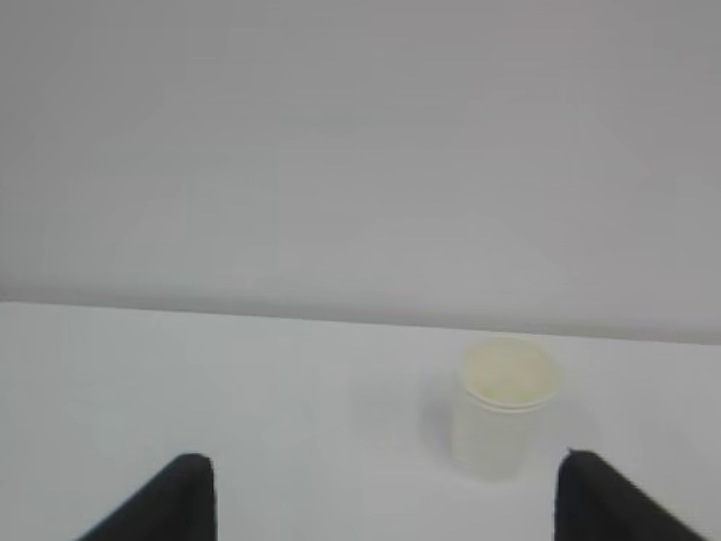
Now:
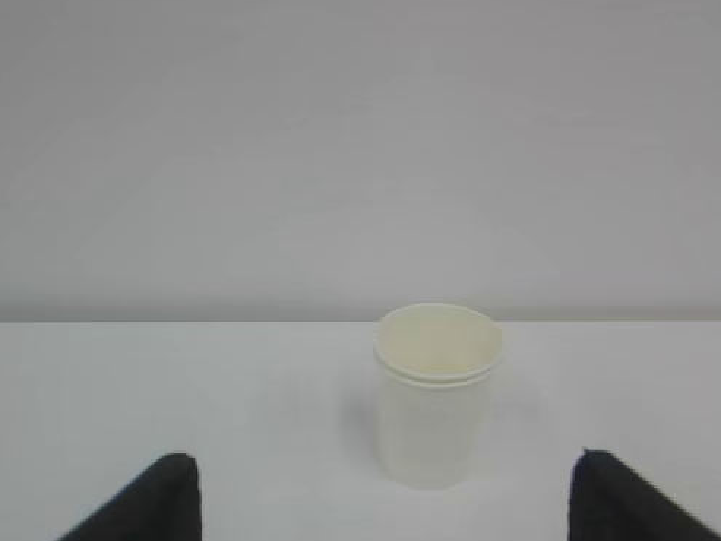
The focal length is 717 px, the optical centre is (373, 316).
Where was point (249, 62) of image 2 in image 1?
[369, 118]
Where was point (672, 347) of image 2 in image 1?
[710, 374]
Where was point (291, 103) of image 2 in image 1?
[400, 151]
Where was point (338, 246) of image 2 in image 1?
[426, 264]
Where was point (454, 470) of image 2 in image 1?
[510, 471]
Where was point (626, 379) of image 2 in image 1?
[665, 401]
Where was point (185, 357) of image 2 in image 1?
[295, 351]
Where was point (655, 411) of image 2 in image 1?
[686, 433]
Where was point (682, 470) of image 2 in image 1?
[701, 487]
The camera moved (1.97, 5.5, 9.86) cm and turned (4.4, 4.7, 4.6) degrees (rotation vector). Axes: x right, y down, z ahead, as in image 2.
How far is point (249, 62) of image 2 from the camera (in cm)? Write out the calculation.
In image 1: (369, 118)
Lens distortion: small
With the camera's turn undone = (369, 118) rotated by (-4.4, -4.7, -4.6) degrees = (297, 179)
Parallax in y = 179 − 62 = 117 px
Pixels from centre = 179 − 316 = -137 px
Depth = (focal length × move down − pixels from centre × move ahead) / parallax = (717 × 5.5 − (-137) × 9.86) / 117 = (3943.5 − (-1350.82)) / 117 = 5294.32 / 117 = 45.3 cm
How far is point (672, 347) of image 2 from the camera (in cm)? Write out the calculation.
In image 1: (710, 374)
Lens distortion: small
With the camera's turn undone = (710, 374) rotated by (-4.4, -4.7, -4.6) degrees = (649, 403)
Parallax in y = 403 − 347 = 56 px
Pixels from centre = 403 − 316 = 87 px
Depth = (focal length × move down − pixels from centre × move ahead) / parallax = (717 × 5.5 − 87 × 9.86) / 56 = (3943.5 − 857.82) / 56 = 3085.68 / 56 = 55.1 cm
